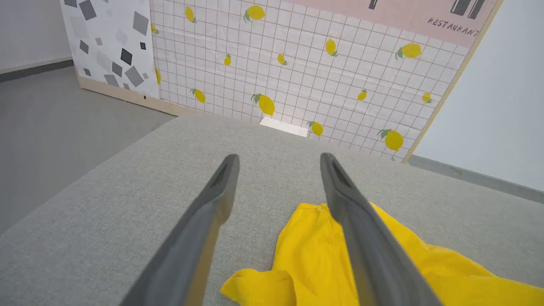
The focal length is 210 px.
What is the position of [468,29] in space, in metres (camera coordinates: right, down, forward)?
(0.665, -0.392, 0.663)

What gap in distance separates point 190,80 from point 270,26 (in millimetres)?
461

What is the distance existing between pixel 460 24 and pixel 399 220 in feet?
2.569

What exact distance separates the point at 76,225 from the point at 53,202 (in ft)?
0.214

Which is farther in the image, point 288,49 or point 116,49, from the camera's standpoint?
point 116,49

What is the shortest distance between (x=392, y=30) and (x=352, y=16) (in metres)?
0.149

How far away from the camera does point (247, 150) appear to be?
0.367 m

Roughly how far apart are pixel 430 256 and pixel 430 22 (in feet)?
2.617

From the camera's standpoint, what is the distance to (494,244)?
10.90 inches

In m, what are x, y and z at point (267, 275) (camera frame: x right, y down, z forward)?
(-0.004, 0.115, 0.181)

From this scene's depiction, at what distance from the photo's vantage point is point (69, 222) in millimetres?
217

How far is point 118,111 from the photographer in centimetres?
110.1

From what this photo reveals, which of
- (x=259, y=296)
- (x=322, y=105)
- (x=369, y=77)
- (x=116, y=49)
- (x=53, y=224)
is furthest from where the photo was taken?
(x=116, y=49)

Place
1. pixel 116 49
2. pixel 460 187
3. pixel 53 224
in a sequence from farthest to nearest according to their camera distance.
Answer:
pixel 116 49
pixel 460 187
pixel 53 224

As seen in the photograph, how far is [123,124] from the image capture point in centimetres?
101.8

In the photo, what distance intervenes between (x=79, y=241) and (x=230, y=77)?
840 millimetres

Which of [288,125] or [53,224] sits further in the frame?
[288,125]

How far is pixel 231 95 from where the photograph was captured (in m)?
0.981

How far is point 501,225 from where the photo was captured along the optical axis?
1.036 feet

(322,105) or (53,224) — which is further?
(322,105)

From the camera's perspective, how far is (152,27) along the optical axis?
89.7 centimetres

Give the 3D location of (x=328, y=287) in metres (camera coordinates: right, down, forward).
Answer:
(0.052, 0.130, 0.186)

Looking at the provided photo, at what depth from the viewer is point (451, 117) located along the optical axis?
0.978 m
